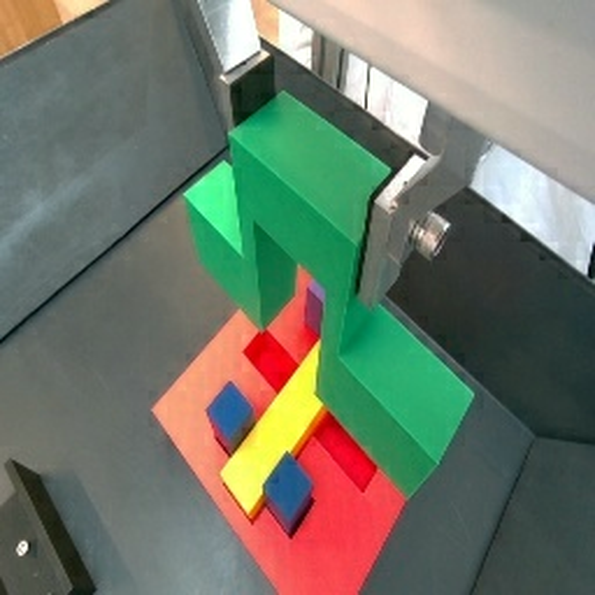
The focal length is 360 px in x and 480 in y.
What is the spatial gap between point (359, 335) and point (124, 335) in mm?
383

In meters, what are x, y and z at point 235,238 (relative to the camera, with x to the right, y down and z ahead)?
(-0.029, -0.024, 0.194)

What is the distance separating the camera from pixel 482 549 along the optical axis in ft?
1.22

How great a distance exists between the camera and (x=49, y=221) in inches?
18.64

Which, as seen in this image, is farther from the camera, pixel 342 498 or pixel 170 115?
pixel 170 115

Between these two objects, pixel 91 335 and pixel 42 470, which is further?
pixel 91 335

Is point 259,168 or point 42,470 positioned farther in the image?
point 42,470

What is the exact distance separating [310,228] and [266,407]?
263 millimetres

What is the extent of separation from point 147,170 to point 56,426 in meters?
0.29

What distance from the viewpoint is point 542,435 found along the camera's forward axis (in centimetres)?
41.5

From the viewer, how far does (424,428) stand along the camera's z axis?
0.15 meters

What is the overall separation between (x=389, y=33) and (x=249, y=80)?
0.271ft

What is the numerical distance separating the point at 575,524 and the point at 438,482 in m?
0.12

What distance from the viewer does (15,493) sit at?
0.38 metres

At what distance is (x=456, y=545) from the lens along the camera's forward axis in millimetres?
373

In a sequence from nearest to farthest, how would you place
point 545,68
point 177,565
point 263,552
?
point 545,68
point 263,552
point 177,565

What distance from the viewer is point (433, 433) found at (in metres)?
0.15

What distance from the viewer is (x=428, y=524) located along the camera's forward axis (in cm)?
38.0

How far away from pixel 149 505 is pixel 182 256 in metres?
0.25

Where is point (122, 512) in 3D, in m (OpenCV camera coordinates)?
(-0.177, 0.170, 0.378)

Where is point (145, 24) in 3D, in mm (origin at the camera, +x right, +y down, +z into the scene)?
(-210, -296, 518)

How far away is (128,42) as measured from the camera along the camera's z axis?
0.51m

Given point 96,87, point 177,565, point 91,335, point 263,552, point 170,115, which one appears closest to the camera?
point 263,552
